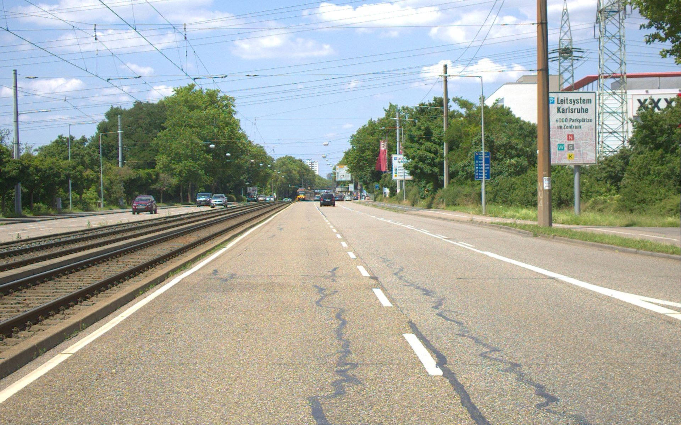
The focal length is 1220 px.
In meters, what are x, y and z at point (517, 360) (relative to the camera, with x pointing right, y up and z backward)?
(1.63, -1.37, -11.07)

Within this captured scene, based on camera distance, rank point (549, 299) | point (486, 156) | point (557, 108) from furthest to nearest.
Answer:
point (486, 156)
point (557, 108)
point (549, 299)

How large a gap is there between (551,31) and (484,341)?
108 ft

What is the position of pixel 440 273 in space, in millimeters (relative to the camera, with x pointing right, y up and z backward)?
(1871, -1197, -22276)

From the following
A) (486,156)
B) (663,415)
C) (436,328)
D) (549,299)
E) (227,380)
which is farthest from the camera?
(486,156)

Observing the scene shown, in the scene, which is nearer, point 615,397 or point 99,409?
point 99,409

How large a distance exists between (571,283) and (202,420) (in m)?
12.6

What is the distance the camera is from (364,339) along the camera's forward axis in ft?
41.1

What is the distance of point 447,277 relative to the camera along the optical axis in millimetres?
21257

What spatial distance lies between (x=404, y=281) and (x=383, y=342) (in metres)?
8.00

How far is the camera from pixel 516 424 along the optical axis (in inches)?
321

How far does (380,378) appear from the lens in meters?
9.93

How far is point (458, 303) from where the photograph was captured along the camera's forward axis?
16658 millimetres

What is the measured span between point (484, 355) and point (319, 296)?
6.15 m

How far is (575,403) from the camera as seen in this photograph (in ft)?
29.0

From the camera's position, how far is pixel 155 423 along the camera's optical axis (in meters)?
8.00

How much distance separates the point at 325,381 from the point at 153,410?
5.80 ft

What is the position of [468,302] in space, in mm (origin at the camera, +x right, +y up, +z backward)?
(1784, -1290, -16672)

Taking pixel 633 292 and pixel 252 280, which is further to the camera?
pixel 252 280

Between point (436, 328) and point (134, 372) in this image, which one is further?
point (436, 328)

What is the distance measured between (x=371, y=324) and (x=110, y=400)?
17.9 ft

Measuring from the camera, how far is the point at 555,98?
143ft

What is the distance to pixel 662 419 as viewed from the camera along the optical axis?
27.2 ft
